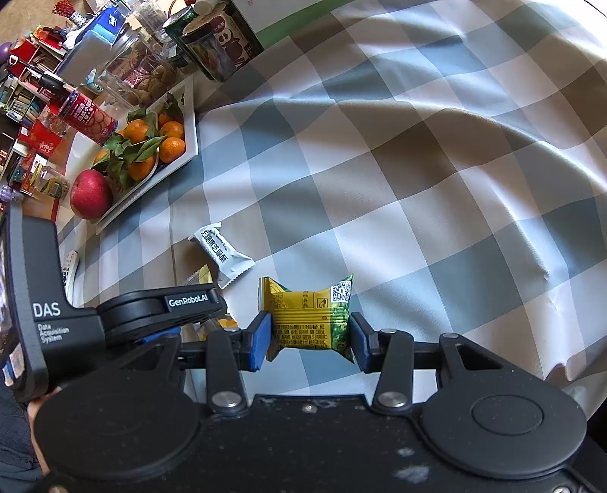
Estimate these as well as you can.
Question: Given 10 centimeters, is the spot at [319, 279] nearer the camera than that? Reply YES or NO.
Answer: NO

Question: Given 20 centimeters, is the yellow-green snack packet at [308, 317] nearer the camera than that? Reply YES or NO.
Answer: YES

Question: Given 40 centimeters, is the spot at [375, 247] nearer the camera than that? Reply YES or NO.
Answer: YES

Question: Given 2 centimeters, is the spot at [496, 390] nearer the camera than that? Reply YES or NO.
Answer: NO

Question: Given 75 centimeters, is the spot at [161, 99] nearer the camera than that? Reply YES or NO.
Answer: YES

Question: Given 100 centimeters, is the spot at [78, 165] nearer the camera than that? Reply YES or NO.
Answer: YES

